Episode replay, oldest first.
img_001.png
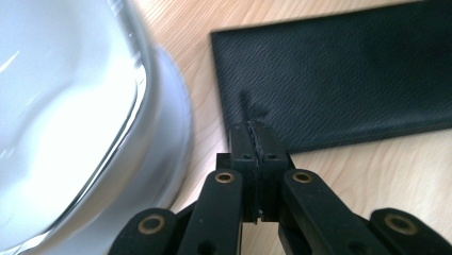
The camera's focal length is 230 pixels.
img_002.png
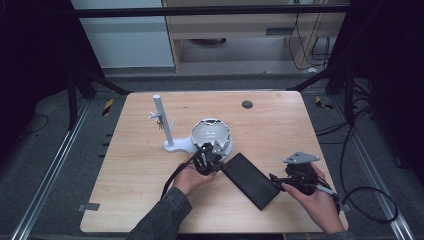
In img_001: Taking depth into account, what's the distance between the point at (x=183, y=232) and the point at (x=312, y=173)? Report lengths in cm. 4.3cm
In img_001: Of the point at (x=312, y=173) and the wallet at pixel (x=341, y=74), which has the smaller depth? The point at (x=312, y=173)
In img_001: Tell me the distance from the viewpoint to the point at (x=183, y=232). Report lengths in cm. 6.1cm
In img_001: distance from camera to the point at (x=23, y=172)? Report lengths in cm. 12.9cm
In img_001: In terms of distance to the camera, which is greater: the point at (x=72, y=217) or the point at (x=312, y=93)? The point at (x=312, y=93)
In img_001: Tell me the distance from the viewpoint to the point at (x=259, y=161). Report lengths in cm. 7.9cm
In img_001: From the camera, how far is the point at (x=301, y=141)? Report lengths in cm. 13.5cm
